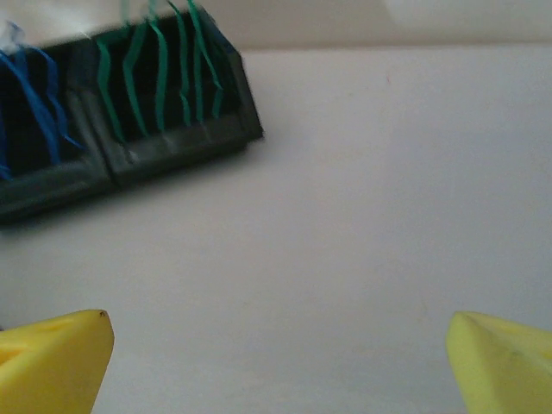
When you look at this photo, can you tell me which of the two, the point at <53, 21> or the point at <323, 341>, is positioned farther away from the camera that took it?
The point at <53, 21>.

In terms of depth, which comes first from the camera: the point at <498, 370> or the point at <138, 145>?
The point at <498, 370>.

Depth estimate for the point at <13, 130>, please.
Approximately 35.9 centimeters.

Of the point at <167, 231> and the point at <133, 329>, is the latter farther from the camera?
No.

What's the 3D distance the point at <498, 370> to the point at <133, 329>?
Approximately 19.1 centimeters.

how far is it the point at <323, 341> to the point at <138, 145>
Approximately 19.0 centimeters.

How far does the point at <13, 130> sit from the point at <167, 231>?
Approximately 24.7 centimeters.

